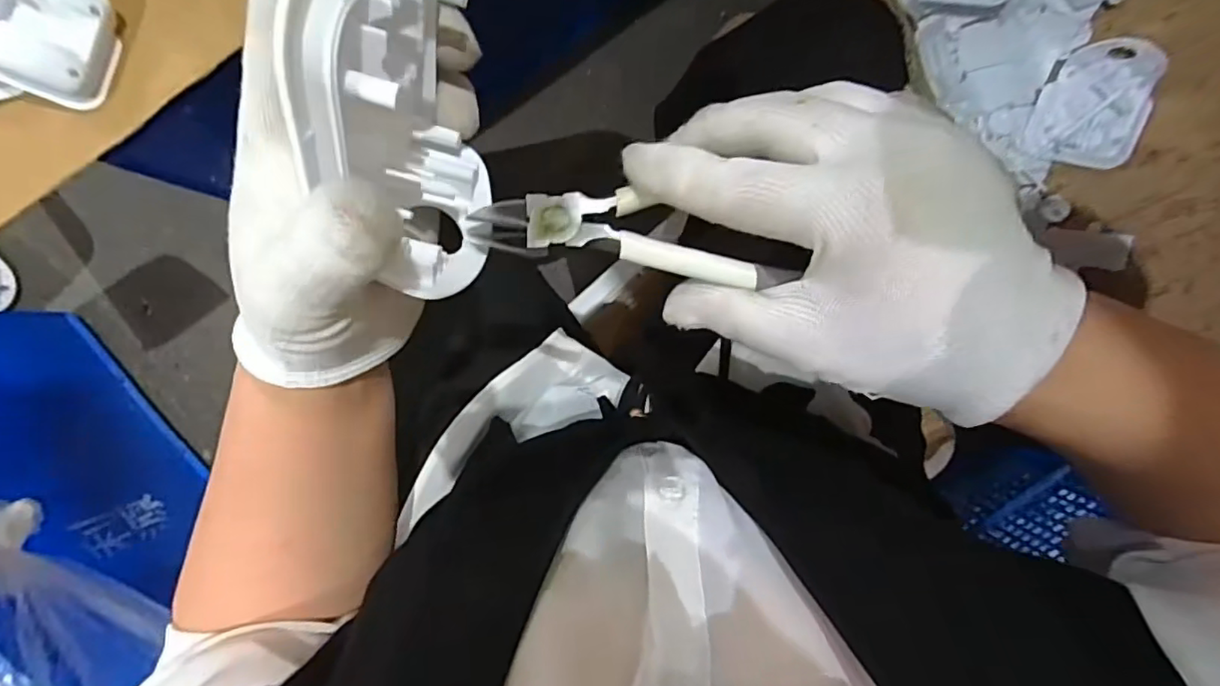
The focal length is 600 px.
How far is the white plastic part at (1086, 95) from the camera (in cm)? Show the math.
Endpoints: (1121, 37), (1070, 164)
Real span ≈ 12.7 cm
Span in the image = √((1121 − 1070)² + (164 − 37)²) = 137 px
Depth = focal length × real span / span in the image = 600 × 12.7 / 137 = 55.6 cm
